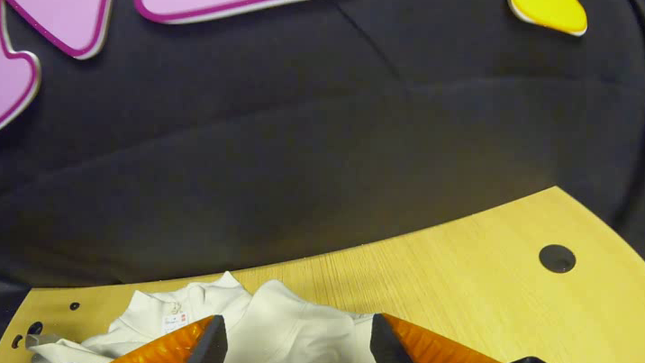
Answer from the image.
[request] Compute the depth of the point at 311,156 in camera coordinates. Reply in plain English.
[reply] The depth of the point at 311,156 is 9.8 inches.
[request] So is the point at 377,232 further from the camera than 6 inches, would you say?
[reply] Yep.
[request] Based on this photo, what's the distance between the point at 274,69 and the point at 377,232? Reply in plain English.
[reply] The point at 377,232 lies at a distance from the point at 274,69 of about 9.6 inches.
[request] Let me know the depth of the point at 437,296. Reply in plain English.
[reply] The camera depth at the point at 437,296 is 11.4 inches.
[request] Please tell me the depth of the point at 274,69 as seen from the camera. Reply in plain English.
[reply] Seen from the camera, the point at 274,69 lies at a depth of 7.6 inches.
